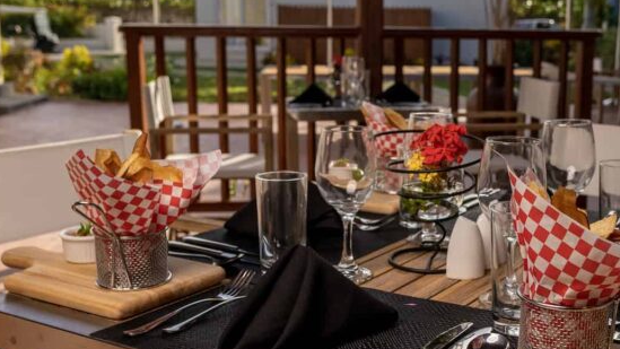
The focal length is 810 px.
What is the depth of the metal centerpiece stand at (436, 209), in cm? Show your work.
Edge pixels: (432, 125), (432, 274)
Actual span ≈ 28.3 cm
Apparent span = 274 - 125 = 149 px
Distance from the camera = focal length · actual span / apparent span = 810 · 28.3 / 149 = 153.8 cm
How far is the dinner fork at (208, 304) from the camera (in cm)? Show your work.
Edge pixels: (129, 336), (256, 271)
Actual span ≈ 21.7 cm
Apparent span = √((256 - 129)² + (336 - 271)²) = 143 px
Distance from the camera = focal length · actual span / apparent span = 810 · 21.7 / 143 = 122.9 cm
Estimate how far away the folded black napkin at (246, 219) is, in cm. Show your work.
Edge pixels: (224, 223), (342, 224)
Actual span ≈ 23.0 cm
Apparent span = √((342 - 224)² + (224 - 223)²) = 118 px
Distance from the camera = focal length · actual span / apparent span = 810 · 23.0 / 118 = 157.9 cm
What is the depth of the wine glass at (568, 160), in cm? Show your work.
Edge pixels: (580, 119), (580, 193)
Actual span ≈ 14.7 cm
Apparent span = 193 - 119 = 74 px
Distance from the camera = focal length · actual span / apparent span = 810 · 14.7 / 74 = 160.9 cm
